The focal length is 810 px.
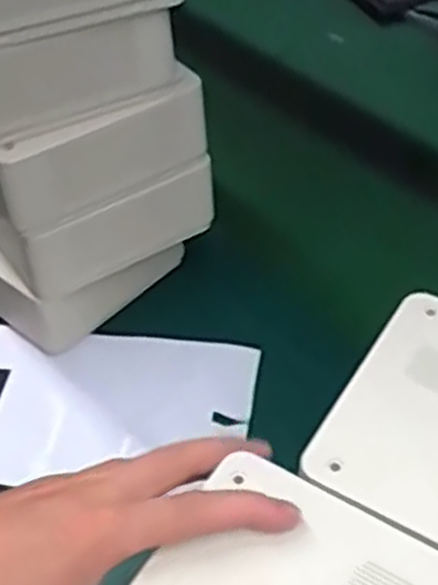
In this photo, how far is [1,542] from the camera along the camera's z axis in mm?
323

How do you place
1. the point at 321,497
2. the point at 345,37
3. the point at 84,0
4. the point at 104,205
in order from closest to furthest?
the point at 321,497, the point at 84,0, the point at 104,205, the point at 345,37

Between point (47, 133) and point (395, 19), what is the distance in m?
0.58

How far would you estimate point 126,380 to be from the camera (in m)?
0.56

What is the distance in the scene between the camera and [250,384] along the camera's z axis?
22.13 inches

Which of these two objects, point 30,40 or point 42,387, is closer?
point 30,40

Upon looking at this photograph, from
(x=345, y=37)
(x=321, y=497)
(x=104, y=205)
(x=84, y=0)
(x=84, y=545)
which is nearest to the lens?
(x=84, y=545)

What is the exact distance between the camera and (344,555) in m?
0.34

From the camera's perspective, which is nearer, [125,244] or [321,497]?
[321,497]

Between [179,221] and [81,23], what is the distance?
15.5cm

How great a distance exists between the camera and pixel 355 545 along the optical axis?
0.35m

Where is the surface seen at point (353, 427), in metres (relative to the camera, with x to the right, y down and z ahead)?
(0.065, 0.066, 0.390)

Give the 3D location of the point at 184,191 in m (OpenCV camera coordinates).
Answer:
(-0.023, -0.066, 0.536)

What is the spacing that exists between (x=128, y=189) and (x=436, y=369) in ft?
0.72

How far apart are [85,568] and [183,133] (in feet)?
0.93

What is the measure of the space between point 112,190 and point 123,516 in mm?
233

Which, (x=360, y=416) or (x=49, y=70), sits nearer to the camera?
(x=360, y=416)

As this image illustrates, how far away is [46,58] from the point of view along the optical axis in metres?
0.44

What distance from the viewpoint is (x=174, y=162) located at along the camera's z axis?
20.35 inches

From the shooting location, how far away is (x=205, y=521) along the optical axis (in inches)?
13.34

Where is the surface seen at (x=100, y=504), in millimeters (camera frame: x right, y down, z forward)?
(-51, 92, 343)

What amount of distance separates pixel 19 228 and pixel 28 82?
0.280 ft

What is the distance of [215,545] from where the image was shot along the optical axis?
0.35m
